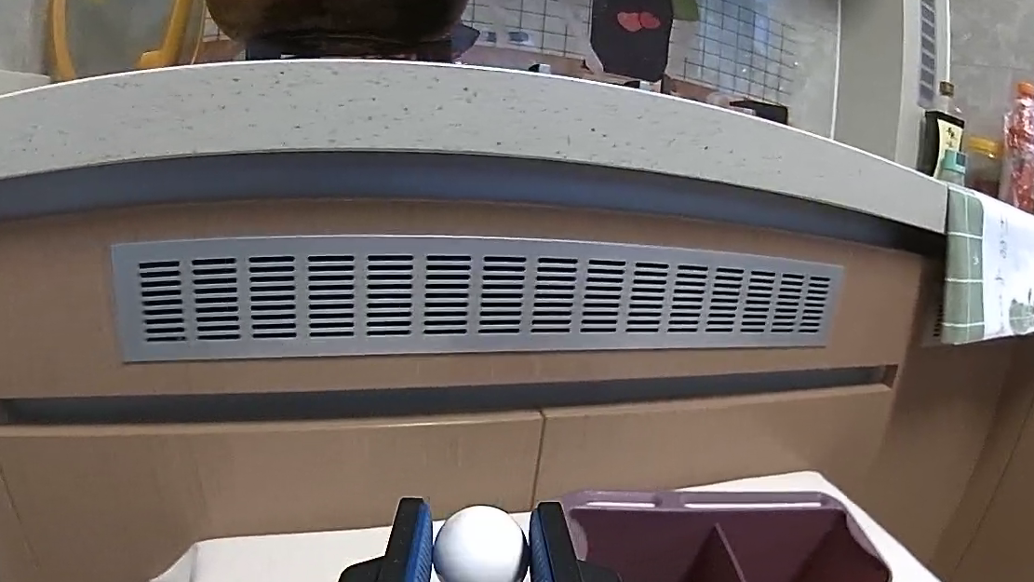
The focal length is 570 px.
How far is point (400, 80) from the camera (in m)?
0.291
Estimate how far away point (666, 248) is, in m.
0.399
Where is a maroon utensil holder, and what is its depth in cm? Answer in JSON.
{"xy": [766, 579], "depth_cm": 32.2}
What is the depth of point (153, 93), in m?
0.257
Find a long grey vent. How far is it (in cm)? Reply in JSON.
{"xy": [223, 297], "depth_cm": 33.7}
